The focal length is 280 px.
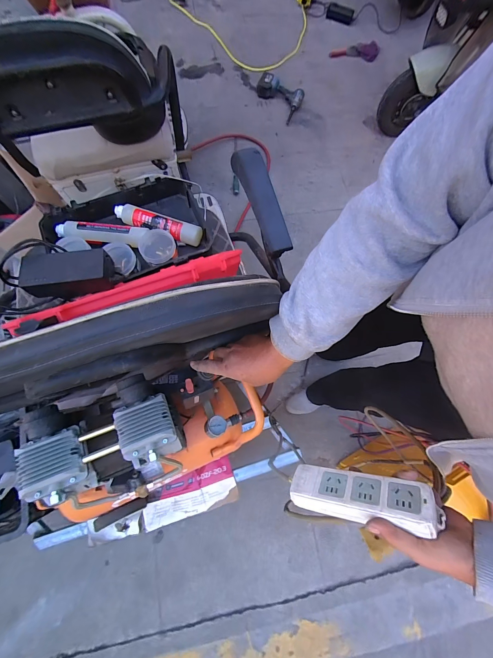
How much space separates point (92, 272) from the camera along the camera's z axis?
0.542 m

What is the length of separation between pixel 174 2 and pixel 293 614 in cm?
327.2

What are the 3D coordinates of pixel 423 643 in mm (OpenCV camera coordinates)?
(573, 1015, 903)

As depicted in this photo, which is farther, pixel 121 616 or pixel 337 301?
pixel 121 616

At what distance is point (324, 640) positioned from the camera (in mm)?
904

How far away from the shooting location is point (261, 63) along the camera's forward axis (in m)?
1.934

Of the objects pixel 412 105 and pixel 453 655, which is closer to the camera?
pixel 453 655

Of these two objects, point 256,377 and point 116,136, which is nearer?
point 256,377

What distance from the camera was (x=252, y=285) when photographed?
0.330 metres

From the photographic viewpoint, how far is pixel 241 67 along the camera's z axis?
175.8cm

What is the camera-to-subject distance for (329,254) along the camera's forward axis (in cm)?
29.3

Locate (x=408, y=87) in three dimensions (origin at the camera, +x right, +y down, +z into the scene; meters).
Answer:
(0.827, -1.228, 1.424)

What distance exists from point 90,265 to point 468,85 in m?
0.582

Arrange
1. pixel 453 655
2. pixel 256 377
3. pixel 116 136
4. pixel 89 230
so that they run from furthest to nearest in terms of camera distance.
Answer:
1. pixel 453 655
2. pixel 116 136
3. pixel 89 230
4. pixel 256 377

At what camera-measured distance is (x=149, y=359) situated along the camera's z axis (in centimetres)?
35.5

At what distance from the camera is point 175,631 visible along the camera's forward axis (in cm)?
90.0

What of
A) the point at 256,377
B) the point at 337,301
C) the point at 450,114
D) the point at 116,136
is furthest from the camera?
the point at 116,136

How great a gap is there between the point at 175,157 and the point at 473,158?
910 mm

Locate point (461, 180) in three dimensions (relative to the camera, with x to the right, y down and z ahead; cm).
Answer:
(14.0, -9.7, 18.1)

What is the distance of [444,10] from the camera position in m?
1.121

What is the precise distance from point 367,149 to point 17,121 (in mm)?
1694

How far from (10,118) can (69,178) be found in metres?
0.270

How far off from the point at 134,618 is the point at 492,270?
4.361ft
